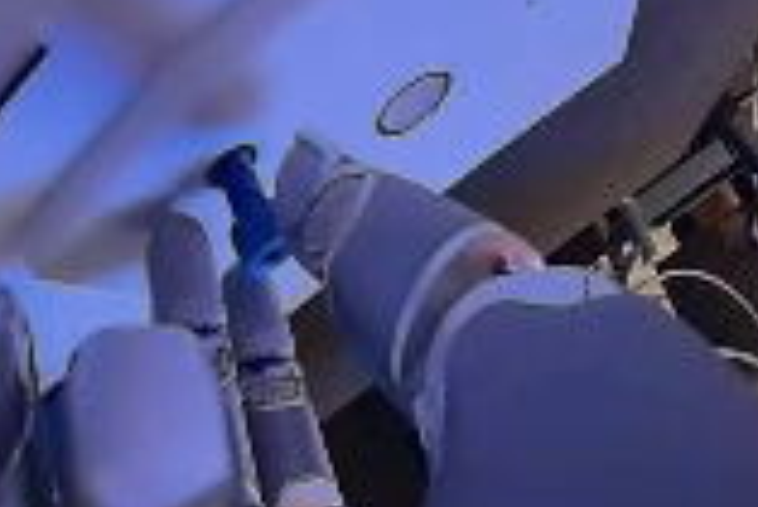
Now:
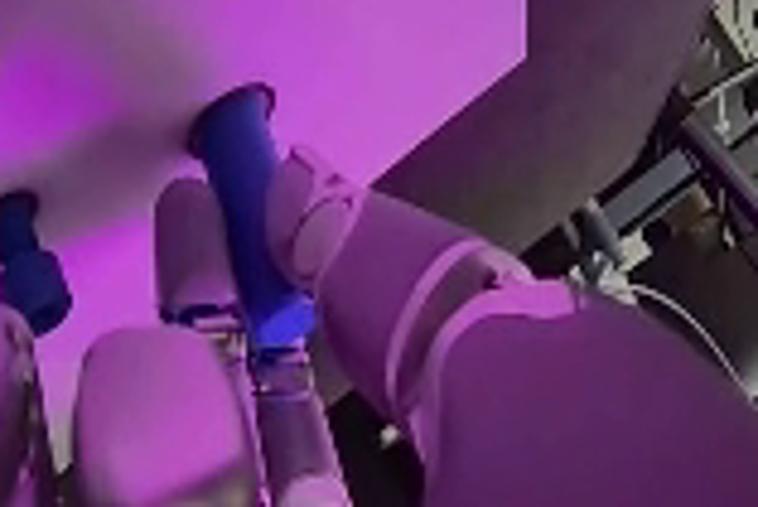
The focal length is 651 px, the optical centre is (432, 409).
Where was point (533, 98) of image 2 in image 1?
[614, 95]
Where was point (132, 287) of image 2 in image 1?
hidden
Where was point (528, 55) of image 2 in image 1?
[625, 57]
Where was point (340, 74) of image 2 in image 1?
[491, 67]
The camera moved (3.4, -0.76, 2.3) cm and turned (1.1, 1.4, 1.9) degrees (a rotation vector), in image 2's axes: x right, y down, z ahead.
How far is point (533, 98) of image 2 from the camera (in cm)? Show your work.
Match in image 1: (614, 95)
Lens distortion: too large to triangulate
Estimated depth ≈ 28.3 cm
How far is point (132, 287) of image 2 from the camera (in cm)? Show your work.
Match in image 1: hidden, so can't triangulate
Estimated depth ≈ 17.1 cm
